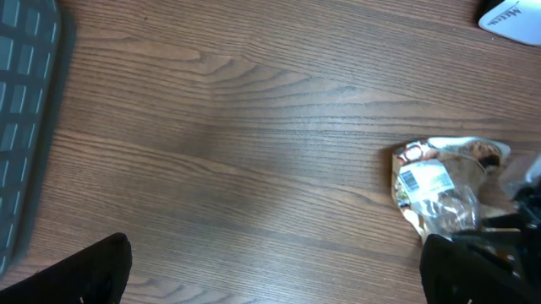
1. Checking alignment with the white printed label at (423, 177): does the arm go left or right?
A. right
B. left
A
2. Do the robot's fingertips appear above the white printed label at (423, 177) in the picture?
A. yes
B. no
B
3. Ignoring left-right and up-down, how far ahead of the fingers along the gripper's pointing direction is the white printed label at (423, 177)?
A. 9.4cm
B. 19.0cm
B
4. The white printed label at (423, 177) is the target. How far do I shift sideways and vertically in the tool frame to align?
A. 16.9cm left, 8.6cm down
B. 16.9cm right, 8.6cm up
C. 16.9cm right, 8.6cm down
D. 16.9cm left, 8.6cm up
C
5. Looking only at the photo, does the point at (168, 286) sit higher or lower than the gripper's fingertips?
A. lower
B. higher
A
